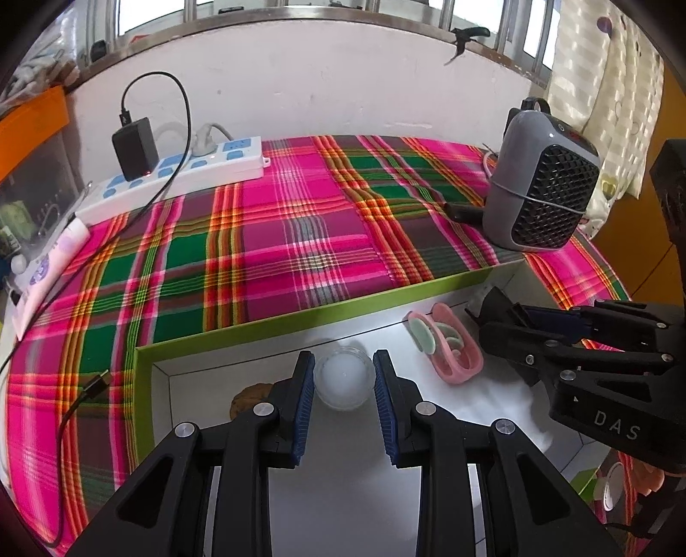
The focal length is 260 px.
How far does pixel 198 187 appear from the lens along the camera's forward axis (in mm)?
235

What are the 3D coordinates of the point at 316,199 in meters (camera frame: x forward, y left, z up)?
(0.234, 0.024, 0.085)

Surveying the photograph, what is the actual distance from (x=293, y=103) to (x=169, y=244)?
0.30 meters

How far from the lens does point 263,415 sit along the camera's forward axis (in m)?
0.07

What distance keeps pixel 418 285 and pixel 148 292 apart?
183 mm

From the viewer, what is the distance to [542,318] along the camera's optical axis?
0.12 metres

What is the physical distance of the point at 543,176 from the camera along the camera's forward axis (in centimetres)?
14.4

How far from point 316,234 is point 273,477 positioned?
0.547 ft

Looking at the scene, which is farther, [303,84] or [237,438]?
[303,84]

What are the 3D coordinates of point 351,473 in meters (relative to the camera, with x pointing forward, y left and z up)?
(0.104, -0.004, -0.086)

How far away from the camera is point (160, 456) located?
5.0 cm

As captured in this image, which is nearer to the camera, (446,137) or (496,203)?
(496,203)

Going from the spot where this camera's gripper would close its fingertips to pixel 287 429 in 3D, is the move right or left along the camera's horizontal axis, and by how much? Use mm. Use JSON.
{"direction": "left", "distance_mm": 17}

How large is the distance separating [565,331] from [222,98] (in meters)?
0.47

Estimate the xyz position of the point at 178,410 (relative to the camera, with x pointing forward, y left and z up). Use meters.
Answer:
(0.110, 0.087, -0.063)

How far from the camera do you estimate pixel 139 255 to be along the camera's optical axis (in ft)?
0.58

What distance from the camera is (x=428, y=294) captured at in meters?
0.14

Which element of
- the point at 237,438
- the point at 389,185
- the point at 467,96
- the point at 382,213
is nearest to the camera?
the point at 237,438

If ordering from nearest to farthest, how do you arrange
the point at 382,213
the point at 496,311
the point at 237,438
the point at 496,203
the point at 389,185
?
1. the point at 237,438
2. the point at 496,311
3. the point at 496,203
4. the point at 382,213
5. the point at 389,185

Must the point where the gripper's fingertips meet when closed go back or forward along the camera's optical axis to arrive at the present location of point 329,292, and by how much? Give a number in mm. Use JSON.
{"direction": "forward", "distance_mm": 37}

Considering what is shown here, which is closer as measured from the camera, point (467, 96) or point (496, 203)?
point (496, 203)

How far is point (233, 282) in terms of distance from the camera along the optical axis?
0.17 meters

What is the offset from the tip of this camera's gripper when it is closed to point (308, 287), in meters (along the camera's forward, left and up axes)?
(0.039, 0.022, 0.037)

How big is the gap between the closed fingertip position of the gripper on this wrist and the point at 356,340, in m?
0.02

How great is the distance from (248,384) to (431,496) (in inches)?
4.12

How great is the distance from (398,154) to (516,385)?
0.32 metres

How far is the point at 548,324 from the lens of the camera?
121 mm
